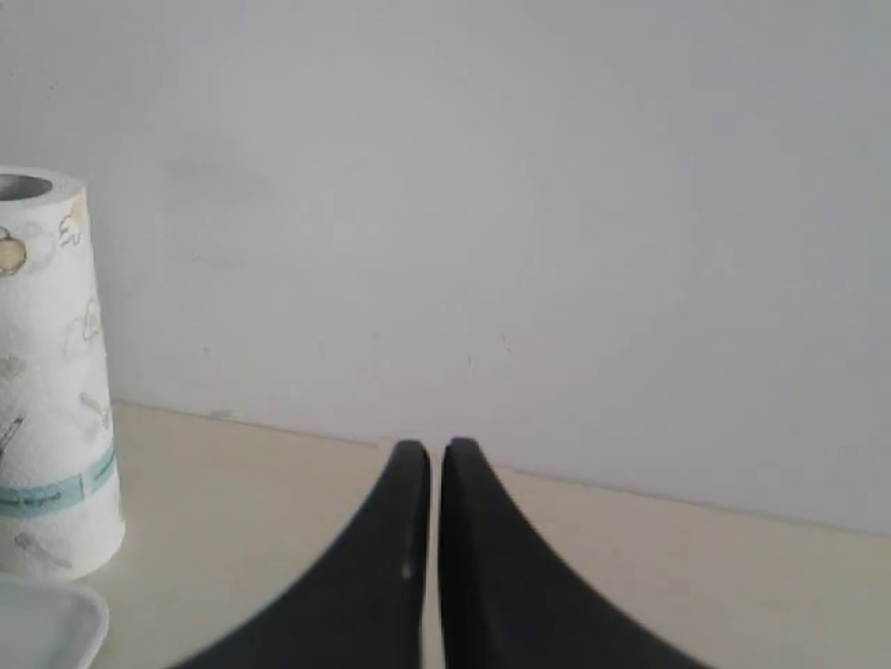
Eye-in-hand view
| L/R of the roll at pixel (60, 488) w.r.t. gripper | left |
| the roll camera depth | 421mm |
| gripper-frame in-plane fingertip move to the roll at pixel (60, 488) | 229mm left; 179mm down |
